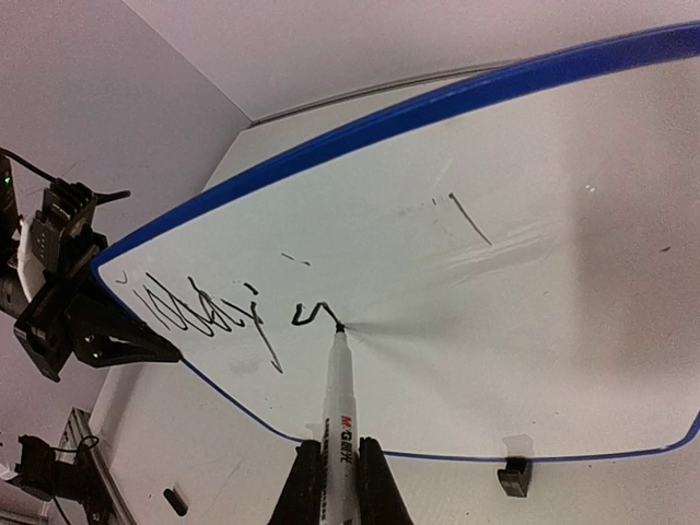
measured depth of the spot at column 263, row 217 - 11.3 centimeters
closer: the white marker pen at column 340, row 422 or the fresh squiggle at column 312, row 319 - the white marker pen
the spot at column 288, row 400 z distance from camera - 22.5 centimeters
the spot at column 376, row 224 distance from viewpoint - 10.2 centimeters
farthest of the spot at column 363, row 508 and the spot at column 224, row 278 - the spot at column 224, row 278
